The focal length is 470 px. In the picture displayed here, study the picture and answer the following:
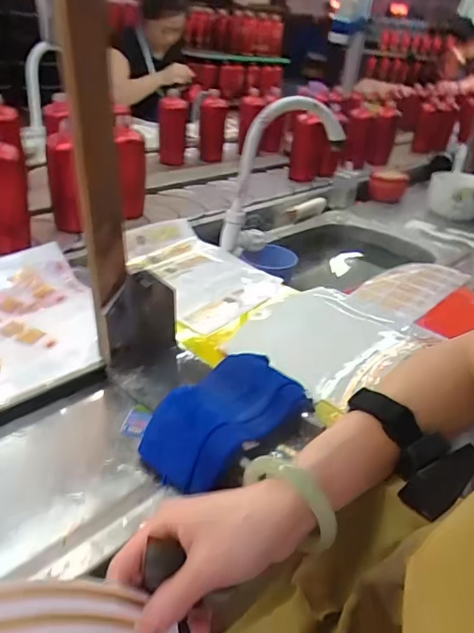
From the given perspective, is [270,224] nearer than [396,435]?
No

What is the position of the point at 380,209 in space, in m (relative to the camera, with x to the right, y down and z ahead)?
(0.400, -0.298, 1.302)

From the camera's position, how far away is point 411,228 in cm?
114.8

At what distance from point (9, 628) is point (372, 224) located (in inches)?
43.88

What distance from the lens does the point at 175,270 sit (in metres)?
0.823

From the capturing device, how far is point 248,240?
87.8 cm

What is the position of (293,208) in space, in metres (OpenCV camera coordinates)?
(0.135, -0.260, 1.121)

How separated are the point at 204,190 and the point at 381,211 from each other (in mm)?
491

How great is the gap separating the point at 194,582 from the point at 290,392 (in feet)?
0.780

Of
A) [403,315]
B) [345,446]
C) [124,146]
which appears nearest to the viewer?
[345,446]

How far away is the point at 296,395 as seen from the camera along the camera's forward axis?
1.616 ft

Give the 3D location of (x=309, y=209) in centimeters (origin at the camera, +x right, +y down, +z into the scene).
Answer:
(17.8, -26.4, 114.6)

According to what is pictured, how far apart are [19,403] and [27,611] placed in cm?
28.4

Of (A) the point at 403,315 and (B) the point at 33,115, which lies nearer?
(A) the point at 403,315

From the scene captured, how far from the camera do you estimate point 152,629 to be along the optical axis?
29.3 centimetres

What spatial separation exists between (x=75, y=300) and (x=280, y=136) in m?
1.098

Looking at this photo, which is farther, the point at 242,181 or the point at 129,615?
the point at 242,181

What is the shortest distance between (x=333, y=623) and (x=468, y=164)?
125.2 centimetres

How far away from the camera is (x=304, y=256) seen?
1027mm

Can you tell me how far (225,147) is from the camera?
154.7 centimetres

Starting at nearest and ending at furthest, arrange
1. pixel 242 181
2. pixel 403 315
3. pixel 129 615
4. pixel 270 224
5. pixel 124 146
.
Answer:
pixel 129 615, pixel 403 315, pixel 242 181, pixel 124 146, pixel 270 224

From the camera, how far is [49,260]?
73.4 cm

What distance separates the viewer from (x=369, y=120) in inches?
60.53
